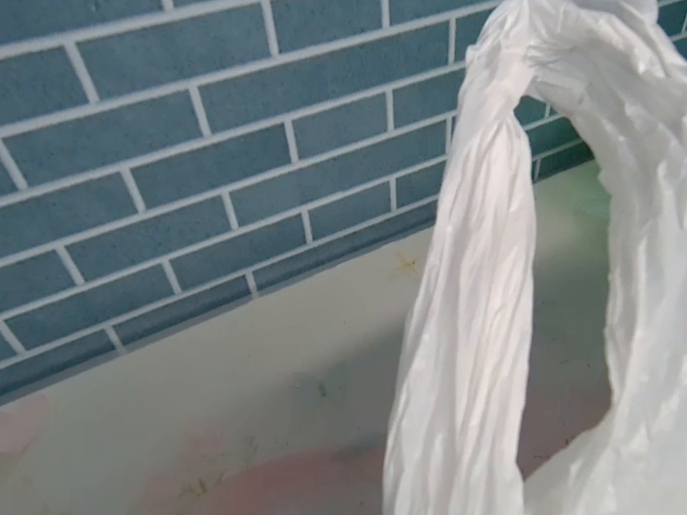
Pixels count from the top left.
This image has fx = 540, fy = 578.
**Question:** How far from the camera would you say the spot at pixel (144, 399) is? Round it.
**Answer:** 42 centimeters

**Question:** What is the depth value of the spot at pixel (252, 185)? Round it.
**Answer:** 46 centimeters

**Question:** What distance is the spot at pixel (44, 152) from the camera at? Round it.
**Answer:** 39 centimeters

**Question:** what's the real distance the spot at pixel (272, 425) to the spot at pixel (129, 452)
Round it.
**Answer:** 10 centimeters

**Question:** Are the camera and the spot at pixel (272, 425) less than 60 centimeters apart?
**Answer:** yes

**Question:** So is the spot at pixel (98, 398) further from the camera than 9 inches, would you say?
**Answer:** yes

